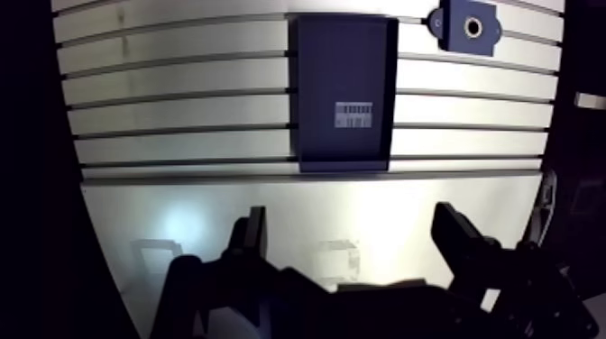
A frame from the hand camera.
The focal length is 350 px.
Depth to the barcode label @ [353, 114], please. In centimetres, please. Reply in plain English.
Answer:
Measured from the camera, the barcode label @ [353, 114] is 45.9 centimetres away.
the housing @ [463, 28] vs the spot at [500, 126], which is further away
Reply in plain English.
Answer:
Comparing the spot at [500, 126] and the housing @ [463, 28], the more distant object is the spot at [500, 126].
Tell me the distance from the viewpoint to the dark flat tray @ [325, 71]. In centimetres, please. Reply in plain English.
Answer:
From the lens, the dark flat tray @ [325, 71] is about 43.4 centimetres away.
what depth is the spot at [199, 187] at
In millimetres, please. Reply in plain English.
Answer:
Seen from the camera, the spot at [199, 187] lies at a depth of 500 millimetres.
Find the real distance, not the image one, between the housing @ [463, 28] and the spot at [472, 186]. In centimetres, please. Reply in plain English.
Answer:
distance from the housing @ [463, 28] to the spot at [472, 186] is roughly 25.2 centimetres
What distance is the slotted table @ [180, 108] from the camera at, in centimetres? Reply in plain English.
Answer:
From where the picture was taken, the slotted table @ [180, 108] is about 46.1 centimetres away.
